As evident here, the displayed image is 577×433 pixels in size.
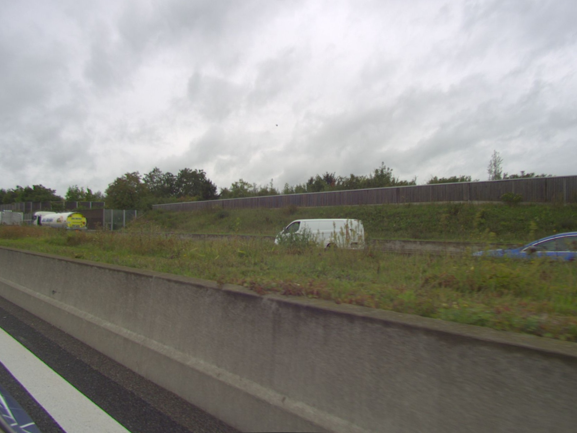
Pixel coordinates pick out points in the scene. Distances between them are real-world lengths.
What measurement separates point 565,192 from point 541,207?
2.04 meters

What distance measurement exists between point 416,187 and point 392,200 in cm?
238

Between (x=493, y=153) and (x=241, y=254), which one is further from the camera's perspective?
(x=493, y=153)

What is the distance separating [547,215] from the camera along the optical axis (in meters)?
23.8

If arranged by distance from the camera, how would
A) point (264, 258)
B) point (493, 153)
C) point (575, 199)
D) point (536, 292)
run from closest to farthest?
point (536, 292), point (264, 258), point (575, 199), point (493, 153)

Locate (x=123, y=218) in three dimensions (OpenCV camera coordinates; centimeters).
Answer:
(-2756, 27, 5949)

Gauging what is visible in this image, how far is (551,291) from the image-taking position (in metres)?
3.05

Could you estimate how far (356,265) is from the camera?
5.47 metres

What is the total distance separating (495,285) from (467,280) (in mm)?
326

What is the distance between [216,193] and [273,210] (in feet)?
60.3

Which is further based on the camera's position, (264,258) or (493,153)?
(493,153)

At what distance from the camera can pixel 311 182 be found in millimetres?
45074

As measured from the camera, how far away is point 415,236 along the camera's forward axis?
25.7m

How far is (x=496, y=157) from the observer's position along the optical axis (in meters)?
31.8

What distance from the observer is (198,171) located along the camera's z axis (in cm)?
7845

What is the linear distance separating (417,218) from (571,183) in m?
10.1

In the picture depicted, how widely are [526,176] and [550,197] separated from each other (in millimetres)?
2982

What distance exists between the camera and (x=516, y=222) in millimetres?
24264

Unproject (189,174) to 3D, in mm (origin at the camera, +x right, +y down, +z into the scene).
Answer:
(-21522, -8973, 78146)

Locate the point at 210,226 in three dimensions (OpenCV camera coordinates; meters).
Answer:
(-9.57, 1.24, 43.83)

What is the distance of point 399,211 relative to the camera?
30.1 m

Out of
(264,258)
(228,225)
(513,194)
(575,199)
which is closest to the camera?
(264,258)

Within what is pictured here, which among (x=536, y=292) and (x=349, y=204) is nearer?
(x=536, y=292)
